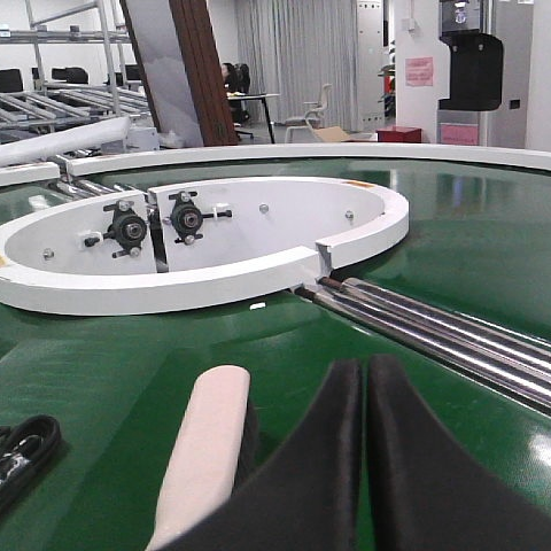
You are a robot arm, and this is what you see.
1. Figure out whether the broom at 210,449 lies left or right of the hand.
Left.
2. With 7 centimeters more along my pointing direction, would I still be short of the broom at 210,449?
Yep.
